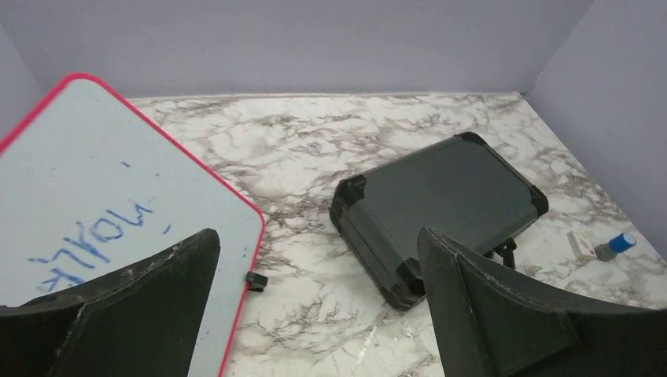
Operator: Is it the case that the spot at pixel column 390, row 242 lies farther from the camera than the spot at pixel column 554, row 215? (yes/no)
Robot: No.
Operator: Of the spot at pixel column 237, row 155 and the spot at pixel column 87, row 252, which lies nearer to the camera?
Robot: The spot at pixel column 87, row 252.
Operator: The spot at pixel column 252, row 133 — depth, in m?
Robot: 0.695 m.
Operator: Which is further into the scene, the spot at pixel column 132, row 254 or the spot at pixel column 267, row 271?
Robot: The spot at pixel column 267, row 271.
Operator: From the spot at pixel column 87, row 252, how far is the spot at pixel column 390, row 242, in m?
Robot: 0.348 m.
